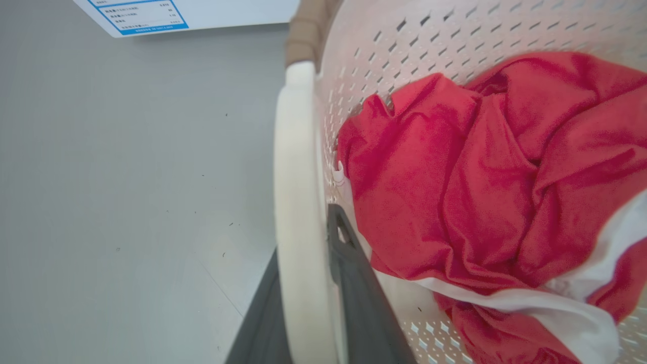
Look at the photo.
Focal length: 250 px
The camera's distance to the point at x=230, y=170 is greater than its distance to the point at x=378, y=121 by 3.0 cm.
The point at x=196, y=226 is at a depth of 20.9 cm.
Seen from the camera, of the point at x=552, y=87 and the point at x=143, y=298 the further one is the point at x=143, y=298.
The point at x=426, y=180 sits 17.6 cm from the camera.
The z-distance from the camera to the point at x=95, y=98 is 20.8 cm.
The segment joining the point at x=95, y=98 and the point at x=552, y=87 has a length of 34.9 cm.
